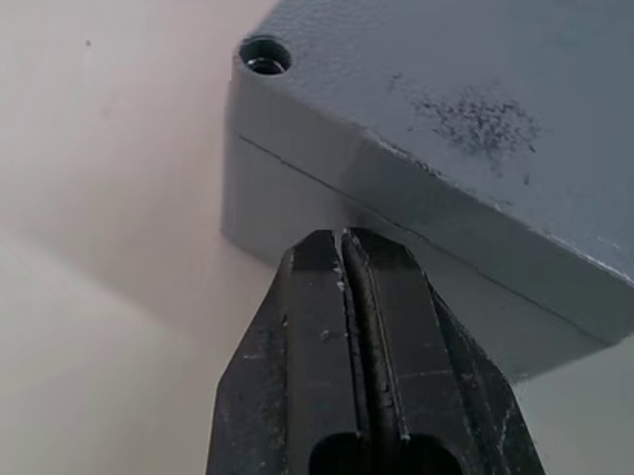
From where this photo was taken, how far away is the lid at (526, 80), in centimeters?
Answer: About 9.3 cm.
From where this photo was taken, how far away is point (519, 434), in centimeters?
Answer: About 6.3 cm.
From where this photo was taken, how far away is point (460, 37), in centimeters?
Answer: About 9.4 cm.
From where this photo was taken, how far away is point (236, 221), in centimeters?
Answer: About 11.8 cm.
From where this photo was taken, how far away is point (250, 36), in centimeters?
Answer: About 8.6 cm.
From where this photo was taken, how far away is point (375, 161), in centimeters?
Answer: About 8.5 cm.
